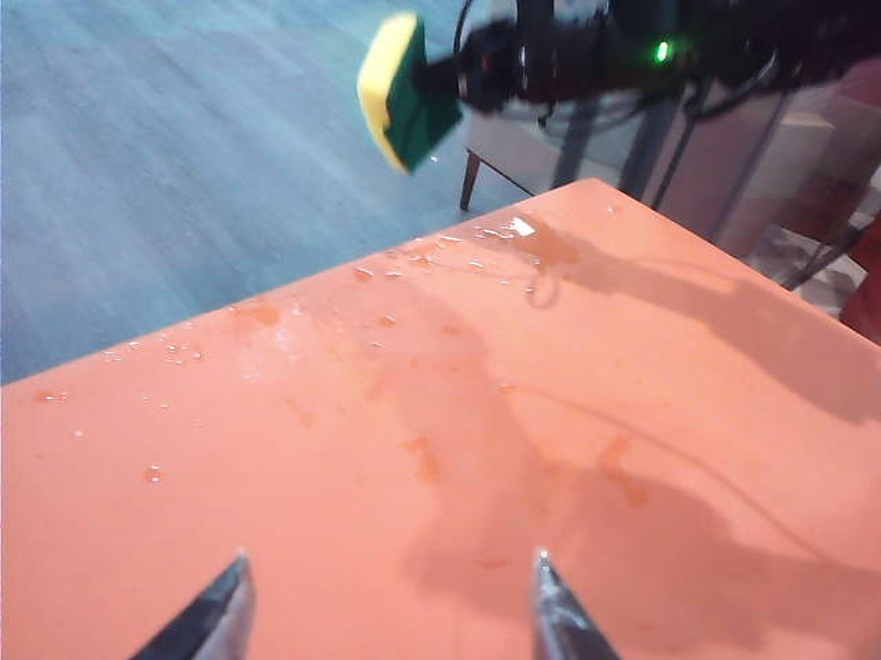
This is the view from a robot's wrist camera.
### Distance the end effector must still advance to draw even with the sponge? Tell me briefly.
The sponge: 43.9 cm.

